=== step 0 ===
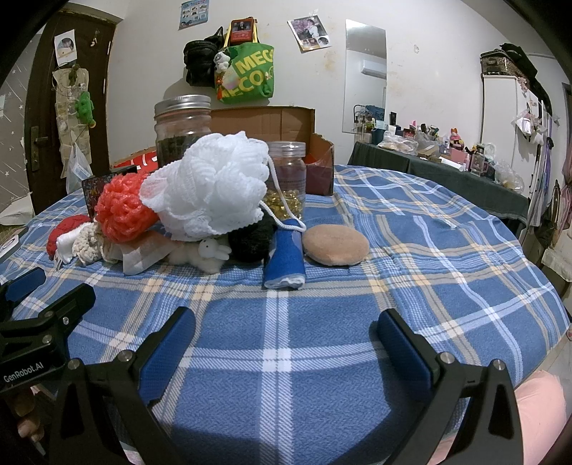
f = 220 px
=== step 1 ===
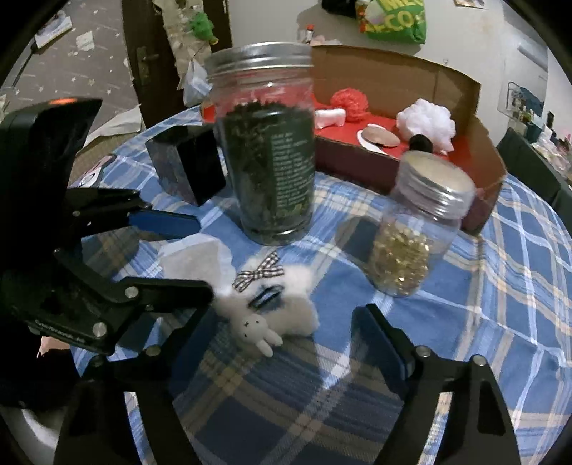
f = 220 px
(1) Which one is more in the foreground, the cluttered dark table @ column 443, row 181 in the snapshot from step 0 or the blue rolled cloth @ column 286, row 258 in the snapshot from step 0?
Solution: blue rolled cloth
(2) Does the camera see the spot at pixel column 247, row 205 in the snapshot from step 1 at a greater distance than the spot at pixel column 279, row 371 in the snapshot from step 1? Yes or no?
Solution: Yes
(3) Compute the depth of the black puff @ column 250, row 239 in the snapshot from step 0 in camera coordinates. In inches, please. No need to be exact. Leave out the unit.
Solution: 6
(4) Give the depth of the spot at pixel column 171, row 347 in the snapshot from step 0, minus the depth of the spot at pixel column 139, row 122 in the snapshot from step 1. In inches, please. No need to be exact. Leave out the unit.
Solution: -30
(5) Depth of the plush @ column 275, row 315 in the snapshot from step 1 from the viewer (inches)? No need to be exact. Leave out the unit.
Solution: 4
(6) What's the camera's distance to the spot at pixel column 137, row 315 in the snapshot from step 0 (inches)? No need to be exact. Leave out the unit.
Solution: 4
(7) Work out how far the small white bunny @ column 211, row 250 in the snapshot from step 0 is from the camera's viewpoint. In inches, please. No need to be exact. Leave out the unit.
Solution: 6
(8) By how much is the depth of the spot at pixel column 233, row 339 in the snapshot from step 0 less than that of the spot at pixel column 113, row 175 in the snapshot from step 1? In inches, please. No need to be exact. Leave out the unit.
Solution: 7
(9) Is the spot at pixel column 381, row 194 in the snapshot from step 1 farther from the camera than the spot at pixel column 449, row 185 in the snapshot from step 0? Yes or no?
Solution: No
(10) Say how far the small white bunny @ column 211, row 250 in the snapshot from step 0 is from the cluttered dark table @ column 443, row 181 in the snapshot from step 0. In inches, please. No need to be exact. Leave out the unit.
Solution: 38
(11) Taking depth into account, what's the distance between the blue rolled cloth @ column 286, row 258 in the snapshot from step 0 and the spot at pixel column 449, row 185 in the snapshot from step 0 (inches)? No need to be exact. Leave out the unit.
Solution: 39
